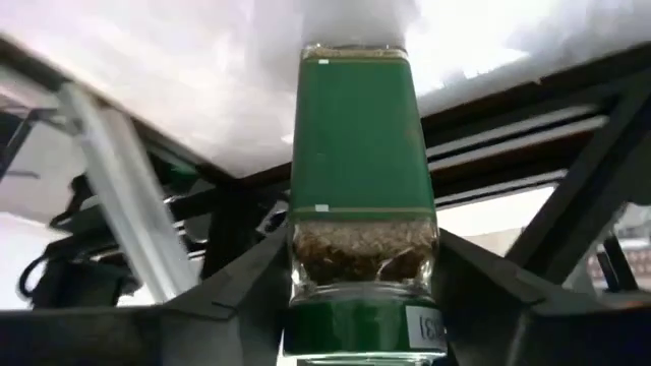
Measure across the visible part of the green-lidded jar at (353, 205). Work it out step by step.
Actual size ~ 4.1 cm
Endpoints: (290, 205), (433, 205)
Apparent size = 433 - 290 = 143 px
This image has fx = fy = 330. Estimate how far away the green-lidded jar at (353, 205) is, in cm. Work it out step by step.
Distance from the camera = focal length * actual size / apparent size = 330 * 4.1 / 143 = 9.5 cm
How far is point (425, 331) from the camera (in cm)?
7.7
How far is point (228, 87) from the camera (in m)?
0.151
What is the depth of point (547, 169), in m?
0.173
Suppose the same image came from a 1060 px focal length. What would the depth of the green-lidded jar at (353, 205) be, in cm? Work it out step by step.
Distance from the camera = focal length * actual size / apparent size = 1060 * 4.1 / 143 = 30.4 cm
